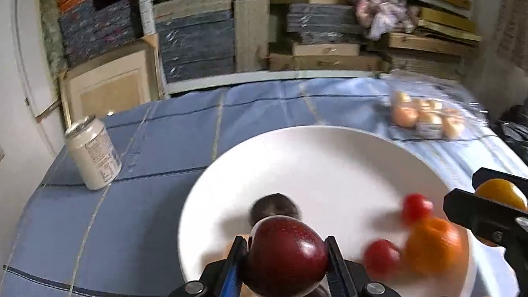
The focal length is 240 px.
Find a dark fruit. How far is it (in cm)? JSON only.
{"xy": [285, 263], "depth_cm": 9.4}
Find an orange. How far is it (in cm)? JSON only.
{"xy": [433, 247], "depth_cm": 14.8}
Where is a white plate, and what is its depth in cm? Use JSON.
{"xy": [348, 179], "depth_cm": 25.9}
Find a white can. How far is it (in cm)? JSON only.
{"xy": [92, 150], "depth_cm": 22.5}
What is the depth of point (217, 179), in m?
0.225
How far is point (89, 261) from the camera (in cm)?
18.0
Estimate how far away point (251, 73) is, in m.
1.136
